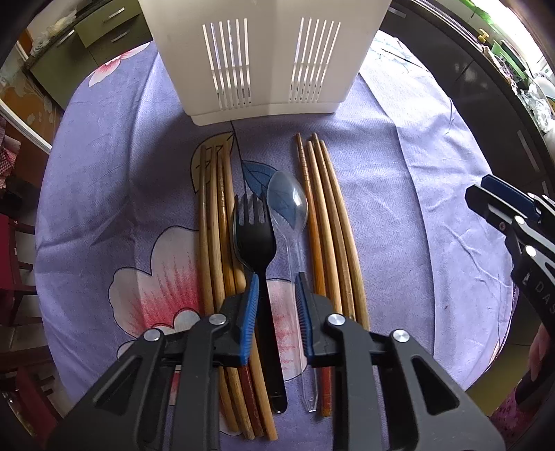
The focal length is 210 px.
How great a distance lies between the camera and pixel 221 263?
13.7 cm

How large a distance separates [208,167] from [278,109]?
7.4cm

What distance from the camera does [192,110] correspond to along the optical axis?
0.455 feet

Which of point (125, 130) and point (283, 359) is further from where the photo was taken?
point (125, 130)

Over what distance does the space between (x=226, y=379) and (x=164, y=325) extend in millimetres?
59

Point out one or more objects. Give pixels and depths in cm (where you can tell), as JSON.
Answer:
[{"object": "clear plastic spoon", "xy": [290, 215]}, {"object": "black plastic fork", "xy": [258, 243], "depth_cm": 13.4}, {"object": "red chair", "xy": [14, 264]}, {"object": "white slotted utensil holder", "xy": [264, 59], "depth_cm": 10.4}]

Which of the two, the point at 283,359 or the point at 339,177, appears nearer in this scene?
the point at 283,359

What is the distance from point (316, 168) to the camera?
15.6 centimetres

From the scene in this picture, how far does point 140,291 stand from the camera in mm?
132

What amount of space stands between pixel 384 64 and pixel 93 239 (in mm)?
396

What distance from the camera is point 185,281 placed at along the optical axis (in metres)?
0.14

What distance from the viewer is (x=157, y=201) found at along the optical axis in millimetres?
147

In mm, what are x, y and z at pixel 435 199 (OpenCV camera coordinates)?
(152, -26, 160)

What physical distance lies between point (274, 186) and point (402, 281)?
0.13m

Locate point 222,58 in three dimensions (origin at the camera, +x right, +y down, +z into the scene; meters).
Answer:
(-0.032, -0.102, 0.097)

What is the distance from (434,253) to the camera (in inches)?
5.86

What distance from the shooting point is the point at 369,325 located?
0.13m

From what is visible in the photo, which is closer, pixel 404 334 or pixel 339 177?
pixel 404 334
